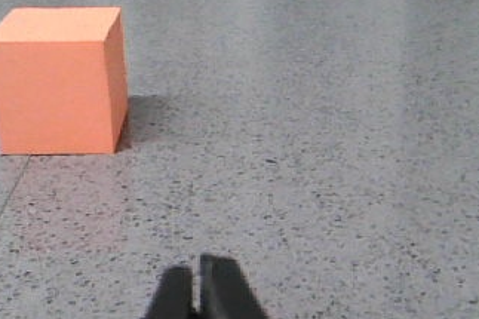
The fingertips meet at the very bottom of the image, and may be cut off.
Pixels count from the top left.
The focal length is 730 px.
The gap from the gripper tips to the orange cube is around 26 centimetres.
